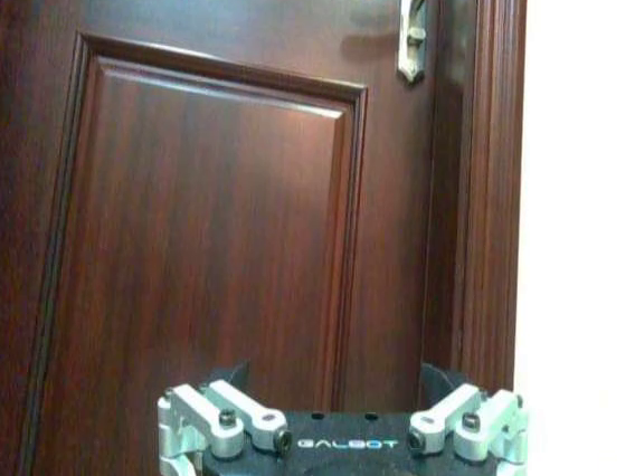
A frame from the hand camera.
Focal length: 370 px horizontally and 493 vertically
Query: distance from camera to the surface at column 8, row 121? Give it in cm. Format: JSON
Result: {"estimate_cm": 50.6}
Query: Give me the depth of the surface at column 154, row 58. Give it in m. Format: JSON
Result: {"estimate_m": 0.540}
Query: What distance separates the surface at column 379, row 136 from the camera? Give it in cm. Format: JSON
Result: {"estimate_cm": 57.3}
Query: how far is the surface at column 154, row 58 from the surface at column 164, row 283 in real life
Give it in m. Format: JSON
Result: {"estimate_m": 0.250}
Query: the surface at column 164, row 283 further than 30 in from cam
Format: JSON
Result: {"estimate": false}
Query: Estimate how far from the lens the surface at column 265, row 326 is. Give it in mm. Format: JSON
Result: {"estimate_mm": 532}
